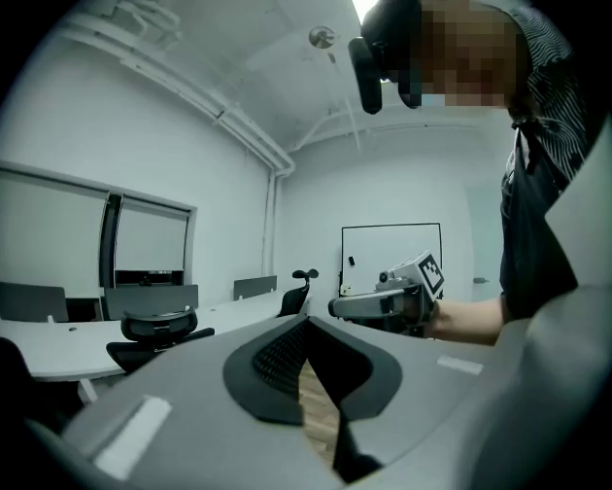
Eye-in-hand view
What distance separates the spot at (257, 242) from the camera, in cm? About 220.1 cm
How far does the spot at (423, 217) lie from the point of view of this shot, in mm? About 1713 mm
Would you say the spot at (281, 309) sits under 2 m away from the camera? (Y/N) Y
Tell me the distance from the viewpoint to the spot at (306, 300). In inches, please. About 84.2 in
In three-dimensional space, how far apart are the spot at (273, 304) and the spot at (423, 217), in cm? About 231.8 cm
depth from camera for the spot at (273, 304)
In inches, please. About 66.1 in
